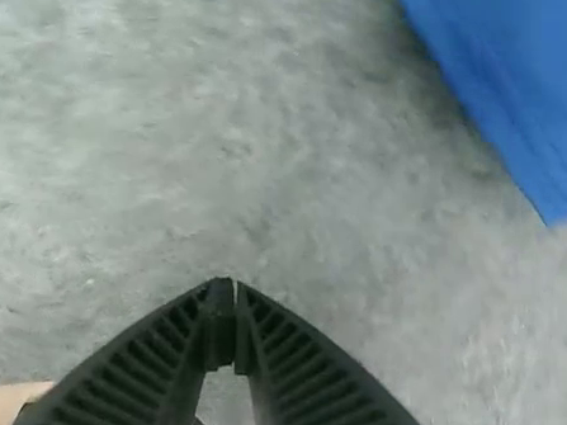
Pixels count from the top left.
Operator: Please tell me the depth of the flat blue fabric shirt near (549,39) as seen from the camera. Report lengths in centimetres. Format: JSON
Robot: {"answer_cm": 19.8}
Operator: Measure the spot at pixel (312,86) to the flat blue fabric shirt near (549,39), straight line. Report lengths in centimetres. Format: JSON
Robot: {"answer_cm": 8.3}
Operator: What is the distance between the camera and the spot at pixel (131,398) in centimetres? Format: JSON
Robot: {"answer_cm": 9.4}
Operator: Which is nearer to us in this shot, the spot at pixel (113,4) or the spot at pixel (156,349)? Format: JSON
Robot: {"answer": "spot at pixel (156,349)"}
